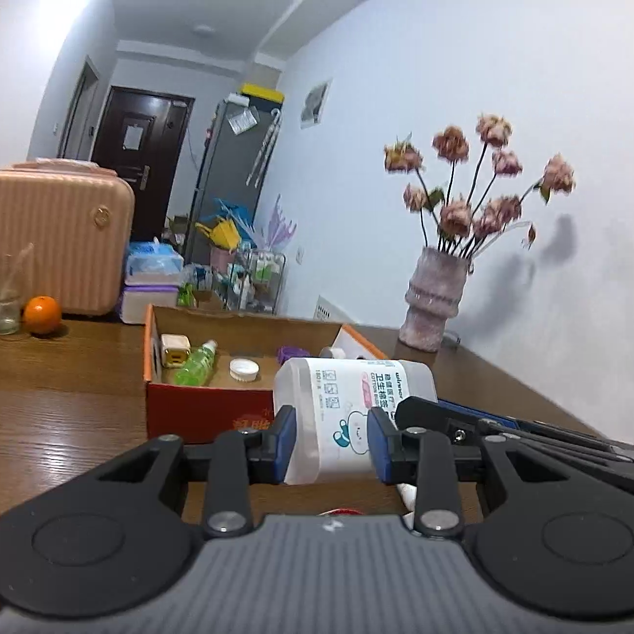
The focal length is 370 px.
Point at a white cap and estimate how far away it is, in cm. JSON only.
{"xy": [244, 369], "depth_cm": 49.1}
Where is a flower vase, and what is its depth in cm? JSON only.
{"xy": [431, 298], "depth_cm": 81.8}
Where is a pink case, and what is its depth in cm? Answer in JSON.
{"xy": [51, 234], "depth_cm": 42.6}
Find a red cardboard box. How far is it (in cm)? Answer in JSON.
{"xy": [200, 415], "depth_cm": 32.6}
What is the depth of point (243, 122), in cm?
270.8
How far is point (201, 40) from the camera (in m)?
2.96
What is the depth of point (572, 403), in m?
0.69
